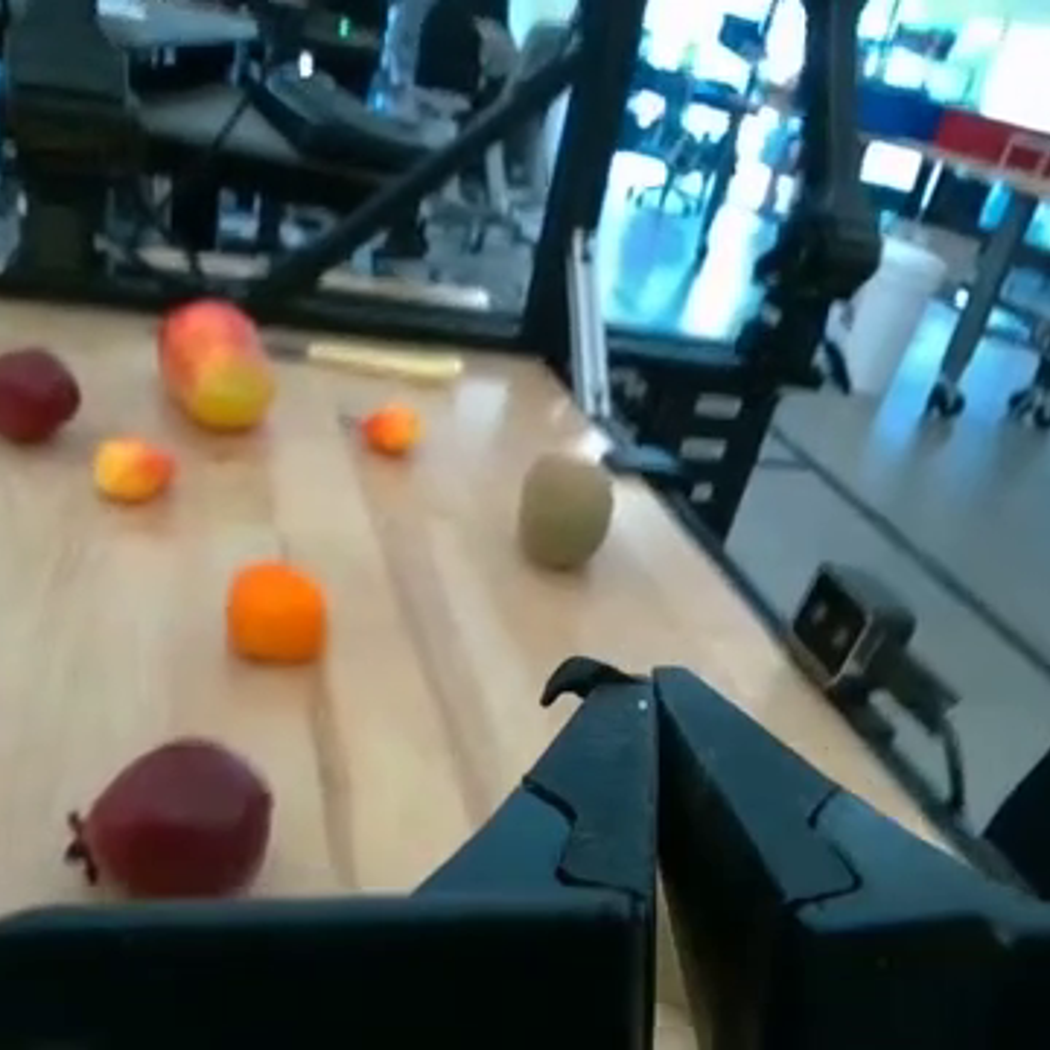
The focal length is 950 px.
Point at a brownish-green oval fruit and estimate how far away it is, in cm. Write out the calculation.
Position in the image: (564, 514)
Opposite edges: (565, 456), (565, 570)
Apparent span = 570 - 456 = 114 px
True span ≈ 5.9 cm
Distance = focal length * true span / apparent span = 950 * 5.9 / 114 = 49.2 cm
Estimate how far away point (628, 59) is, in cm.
68.9
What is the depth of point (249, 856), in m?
0.259
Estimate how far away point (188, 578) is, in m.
0.408
